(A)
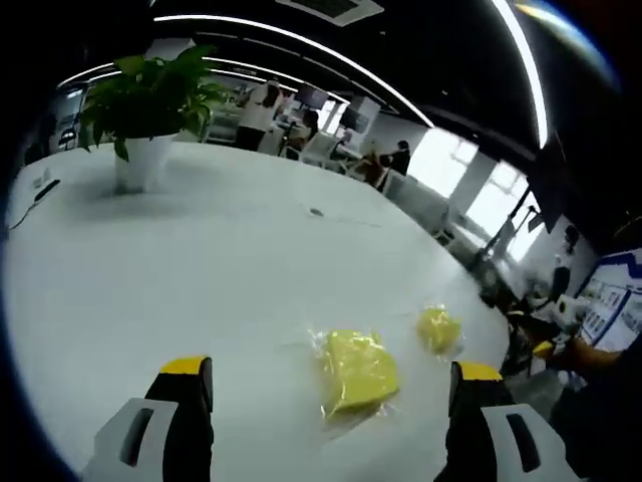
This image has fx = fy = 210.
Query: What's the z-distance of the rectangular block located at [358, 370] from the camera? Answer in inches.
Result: Somewhere near 7.7 inches.
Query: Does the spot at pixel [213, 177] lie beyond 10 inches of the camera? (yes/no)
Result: yes
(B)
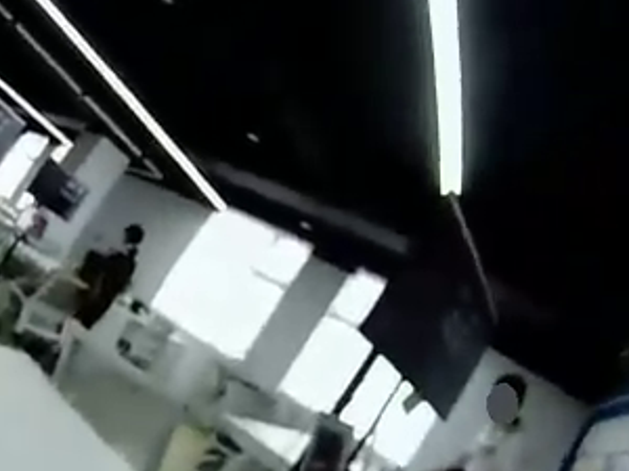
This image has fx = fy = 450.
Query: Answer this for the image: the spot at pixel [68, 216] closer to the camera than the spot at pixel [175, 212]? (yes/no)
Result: yes
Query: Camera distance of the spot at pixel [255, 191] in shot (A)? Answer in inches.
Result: 20.2 inches from the camera.
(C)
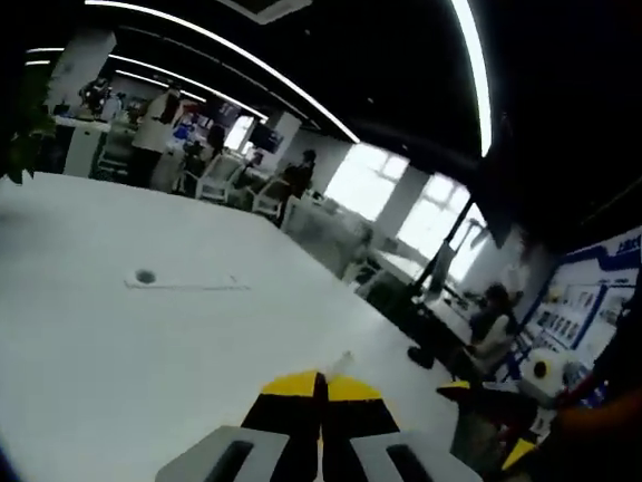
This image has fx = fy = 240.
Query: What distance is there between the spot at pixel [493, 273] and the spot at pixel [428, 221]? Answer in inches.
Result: That's roughly 67.8 inches.
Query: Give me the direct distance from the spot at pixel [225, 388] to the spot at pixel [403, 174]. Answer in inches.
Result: They're about 212.2 inches apart.
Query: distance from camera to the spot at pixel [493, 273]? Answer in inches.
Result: 140.8 inches.
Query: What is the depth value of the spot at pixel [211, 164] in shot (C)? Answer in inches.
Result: It's roughly 87.0 inches from the lens.
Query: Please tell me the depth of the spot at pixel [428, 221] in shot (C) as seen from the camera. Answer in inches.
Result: About 178.4 inches.
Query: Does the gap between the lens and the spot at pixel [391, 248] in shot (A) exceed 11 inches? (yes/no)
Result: yes
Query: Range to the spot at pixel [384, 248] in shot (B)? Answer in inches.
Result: Looks like 176.3 inches.
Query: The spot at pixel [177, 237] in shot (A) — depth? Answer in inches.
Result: Roughly 10.6 inches.
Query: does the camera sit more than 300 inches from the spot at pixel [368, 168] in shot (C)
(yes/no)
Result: no
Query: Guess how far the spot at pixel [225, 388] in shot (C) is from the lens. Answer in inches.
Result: 10.0 inches or so.
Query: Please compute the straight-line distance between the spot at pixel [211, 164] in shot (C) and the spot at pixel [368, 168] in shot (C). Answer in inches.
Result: Around 160.0 inches, point to point.
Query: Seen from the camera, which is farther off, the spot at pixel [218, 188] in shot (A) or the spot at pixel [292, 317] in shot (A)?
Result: I think the spot at pixel [218, 188] in shot (A).
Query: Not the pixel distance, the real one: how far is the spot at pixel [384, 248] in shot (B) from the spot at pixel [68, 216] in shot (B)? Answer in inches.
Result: About 119.3 inches, straight-line.
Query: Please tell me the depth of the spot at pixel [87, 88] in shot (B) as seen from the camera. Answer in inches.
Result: 194.6 inches or so.
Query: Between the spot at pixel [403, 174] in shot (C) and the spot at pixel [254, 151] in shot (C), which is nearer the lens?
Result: Going with the spot at pixel [254, 151] in shot (C).
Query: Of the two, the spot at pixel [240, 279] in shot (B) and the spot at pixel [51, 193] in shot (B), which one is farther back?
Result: Farther: the spot at pixel [240, 279] in shot (B)
